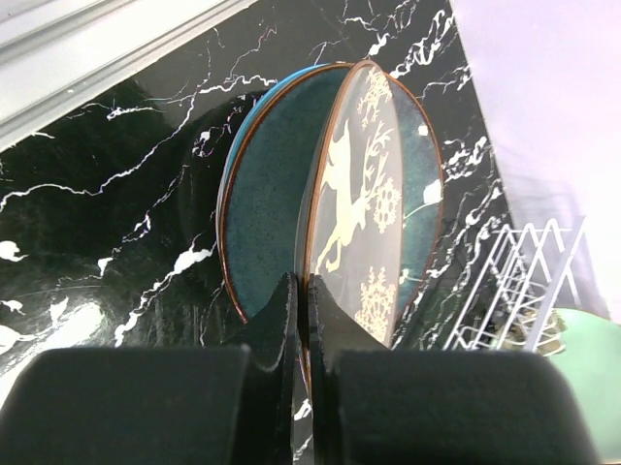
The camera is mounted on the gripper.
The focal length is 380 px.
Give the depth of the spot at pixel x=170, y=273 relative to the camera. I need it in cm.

It's about 25.0cm away.

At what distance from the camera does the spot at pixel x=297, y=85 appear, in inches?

Its depth is about 8.9in.

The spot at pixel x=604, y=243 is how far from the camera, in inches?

Somewhere near 20.0in.

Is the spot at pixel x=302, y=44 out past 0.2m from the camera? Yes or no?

Yes.

